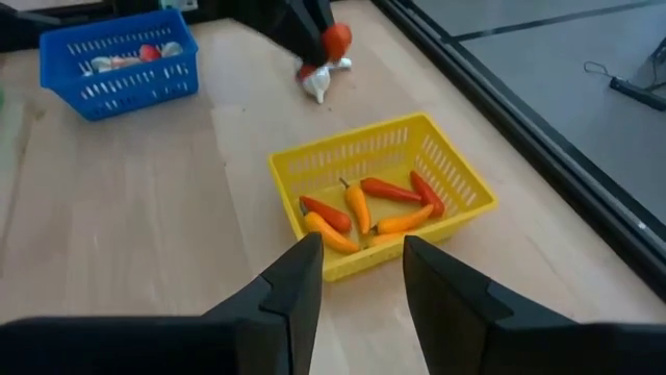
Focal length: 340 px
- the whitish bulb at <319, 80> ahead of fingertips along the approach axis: 318 mm
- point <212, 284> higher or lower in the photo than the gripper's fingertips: lower
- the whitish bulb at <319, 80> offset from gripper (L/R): 28 mm to the left
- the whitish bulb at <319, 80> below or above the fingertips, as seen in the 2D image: above
